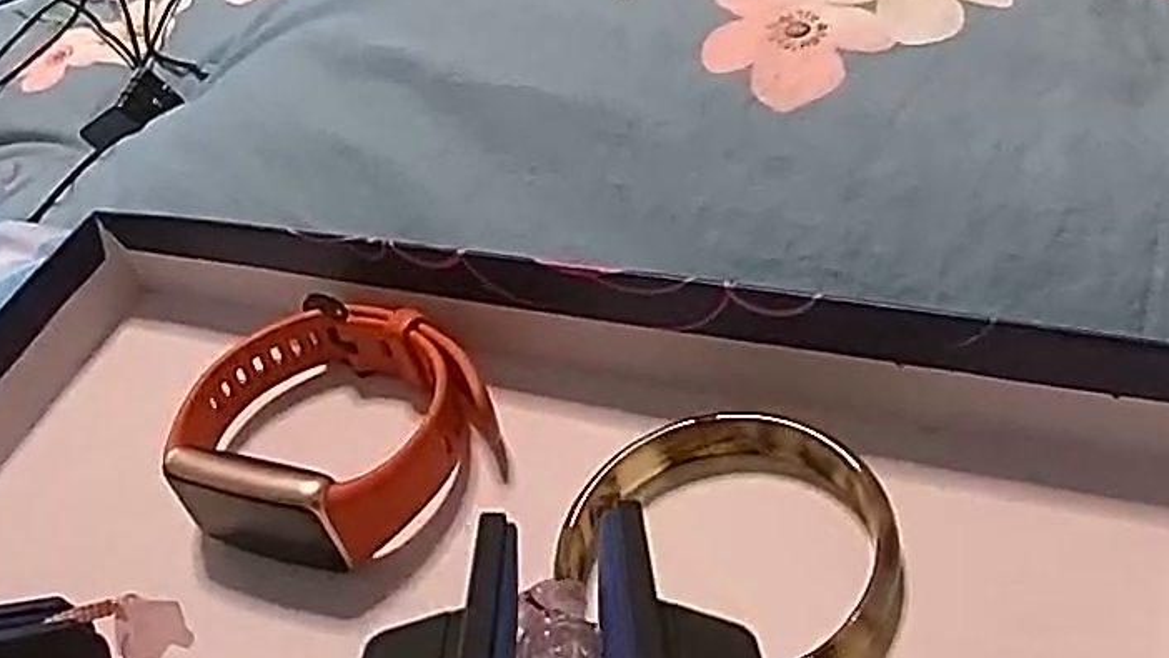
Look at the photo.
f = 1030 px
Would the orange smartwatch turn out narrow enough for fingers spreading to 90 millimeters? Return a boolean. true
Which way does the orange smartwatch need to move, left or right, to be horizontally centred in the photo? right
